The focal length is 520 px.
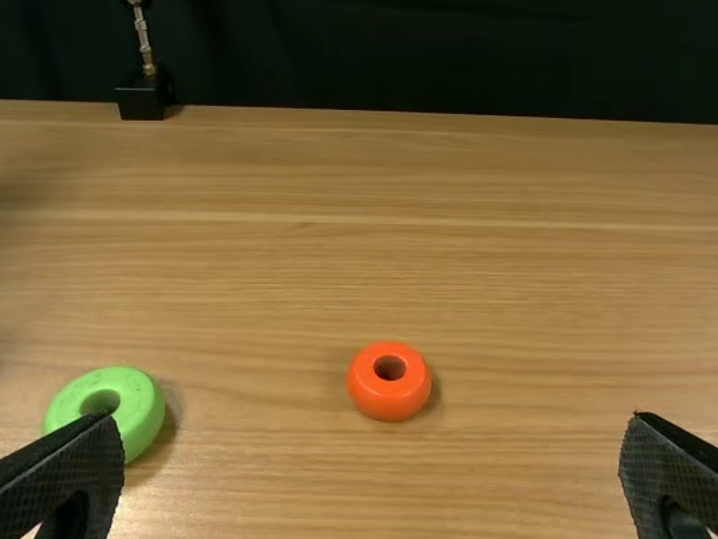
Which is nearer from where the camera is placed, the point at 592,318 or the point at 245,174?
the point at 592,318

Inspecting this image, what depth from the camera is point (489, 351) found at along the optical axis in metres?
0.309

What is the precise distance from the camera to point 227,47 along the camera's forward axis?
67.8 centimetres

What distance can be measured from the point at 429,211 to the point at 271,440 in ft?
0.785

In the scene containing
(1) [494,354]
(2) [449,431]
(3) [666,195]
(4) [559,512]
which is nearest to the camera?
(4) [559,512]

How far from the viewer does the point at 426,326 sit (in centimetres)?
32.5

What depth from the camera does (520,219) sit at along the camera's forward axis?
42.5cm

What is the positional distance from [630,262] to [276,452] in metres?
0.290

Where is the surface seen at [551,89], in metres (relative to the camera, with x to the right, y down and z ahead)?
(0.254, -0.238, 0.670)

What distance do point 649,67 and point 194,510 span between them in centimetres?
70.5

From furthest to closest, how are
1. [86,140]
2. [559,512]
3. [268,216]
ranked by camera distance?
[86,140] → [268,216] → [559,512]

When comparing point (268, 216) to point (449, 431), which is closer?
point (449, 431)

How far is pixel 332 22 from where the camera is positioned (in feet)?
2.127

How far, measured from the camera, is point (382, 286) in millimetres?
354

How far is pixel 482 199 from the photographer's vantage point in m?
0.450

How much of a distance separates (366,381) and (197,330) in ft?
0.379

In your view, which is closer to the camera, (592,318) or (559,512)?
(559,512)

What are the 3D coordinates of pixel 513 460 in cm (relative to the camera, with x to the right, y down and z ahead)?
(7.5, 9.3, 25.3)

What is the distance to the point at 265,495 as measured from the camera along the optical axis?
0.238m

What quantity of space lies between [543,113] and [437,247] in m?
0.404

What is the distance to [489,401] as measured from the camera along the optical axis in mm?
281

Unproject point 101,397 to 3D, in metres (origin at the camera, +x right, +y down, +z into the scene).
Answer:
(-0.125, 0.062, 0.256)
